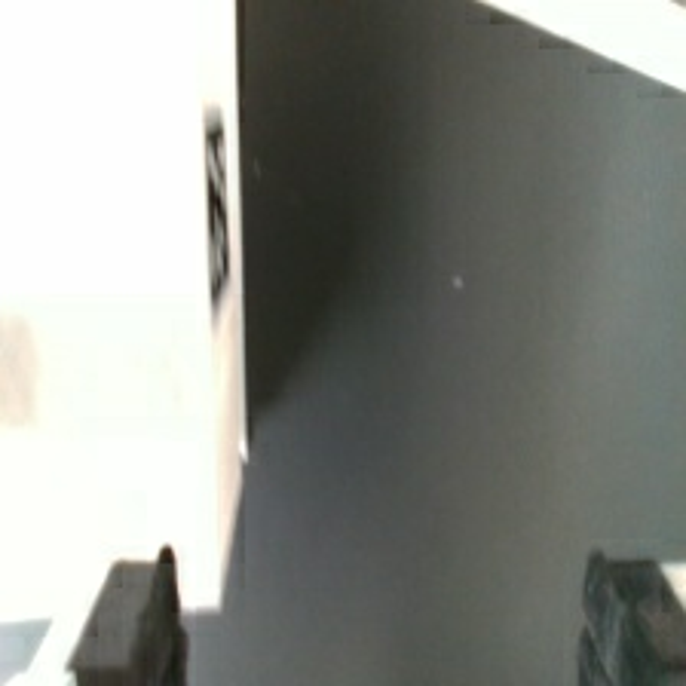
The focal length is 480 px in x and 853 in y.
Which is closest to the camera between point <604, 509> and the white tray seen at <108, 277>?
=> The white tray seen at <108, 277>.
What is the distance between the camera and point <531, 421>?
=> About 0.147 m.
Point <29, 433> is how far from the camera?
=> About 0.135 m.
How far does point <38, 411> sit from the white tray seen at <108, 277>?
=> About 0.030 m.
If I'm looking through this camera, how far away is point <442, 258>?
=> About 0.138 m.
